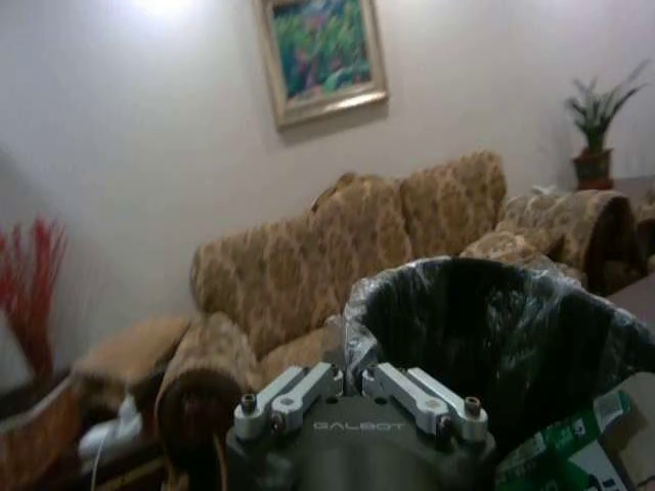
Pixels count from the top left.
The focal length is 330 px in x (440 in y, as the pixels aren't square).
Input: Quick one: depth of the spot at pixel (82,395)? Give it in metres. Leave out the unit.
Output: 1.51
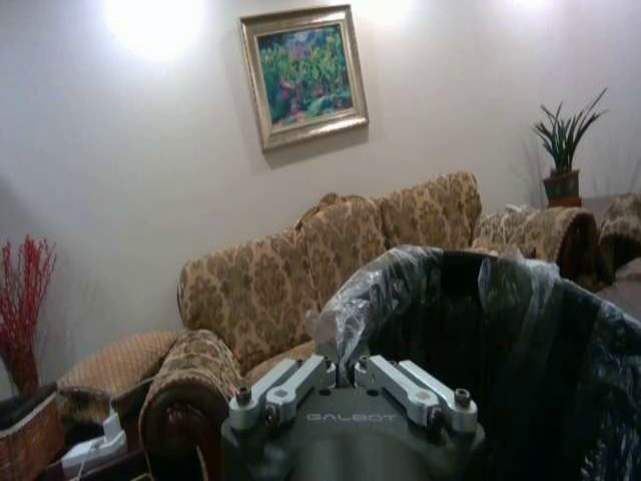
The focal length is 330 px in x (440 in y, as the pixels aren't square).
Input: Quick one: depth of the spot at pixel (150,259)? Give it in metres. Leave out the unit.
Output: 1.99
